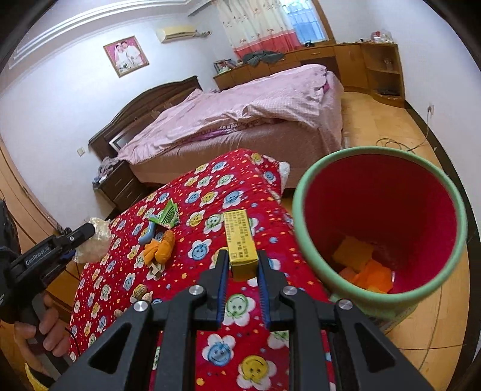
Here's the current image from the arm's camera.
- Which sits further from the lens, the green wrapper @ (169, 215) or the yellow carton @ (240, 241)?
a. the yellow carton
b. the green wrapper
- b
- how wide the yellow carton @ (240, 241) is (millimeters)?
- 17 mm
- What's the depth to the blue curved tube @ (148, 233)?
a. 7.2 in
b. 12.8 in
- b
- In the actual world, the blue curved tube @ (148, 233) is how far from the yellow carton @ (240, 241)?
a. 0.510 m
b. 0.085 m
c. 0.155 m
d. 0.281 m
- d
